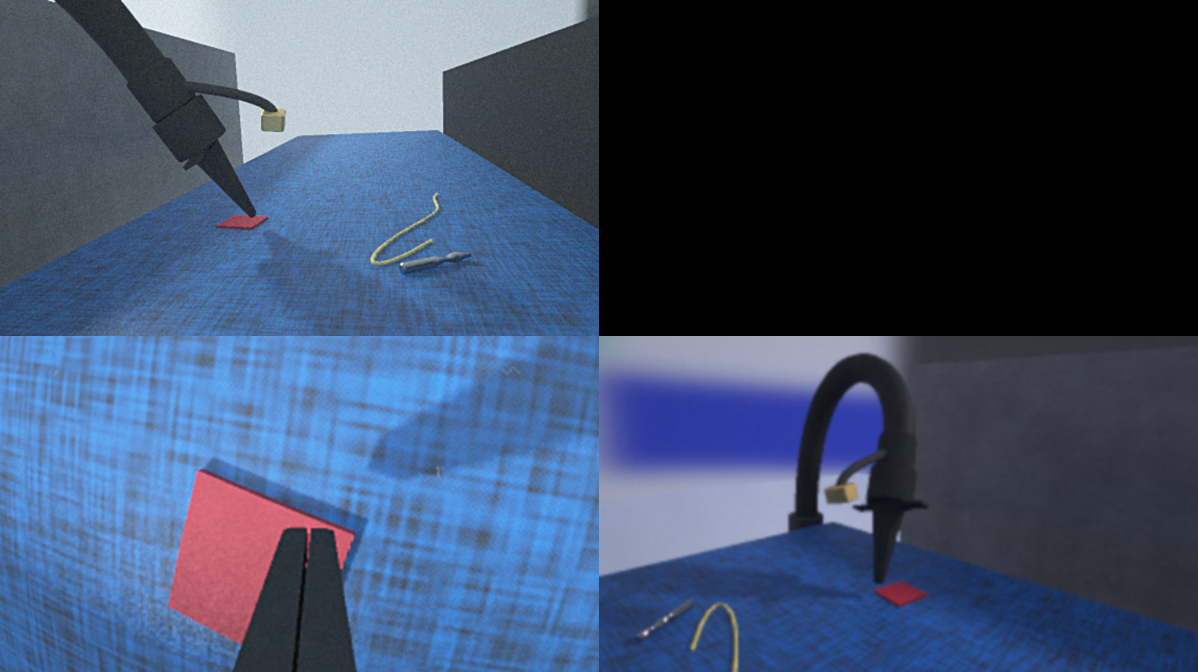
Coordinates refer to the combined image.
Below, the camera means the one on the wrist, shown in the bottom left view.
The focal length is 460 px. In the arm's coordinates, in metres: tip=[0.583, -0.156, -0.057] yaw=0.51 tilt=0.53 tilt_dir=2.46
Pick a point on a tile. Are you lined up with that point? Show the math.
Tile: at (233, 551)
Where the gripper would land: (325, 518)
Error right in the image: about -0.032 m
Error up in the image: about -0.014 m
Image right, in the arm's axes = (cos(yaw), sin(yaw)) = (cos(0.51), sin(0.51)) = (0.873, 0.488)
Image up, in the arm's axes = (-sin(yaw), cos(yaw)) = (-0.488, 0.873)
Move = error right * image right + error up * image up = -0.032 * (0.873, 0.488) + (-0.014) * (-0.488, 0.873) = (-0.021, -0.028) m
Target = tip + move = (0.583, -0.156) + (-0.021, -0.028) = (0.562, -0.184) m
Length of the move = sqrt((-0.021)^2 + (-0.028)^2) = 0.035 m
Lined up (within 0.02 m)? 0.035 >= 0.02, so no
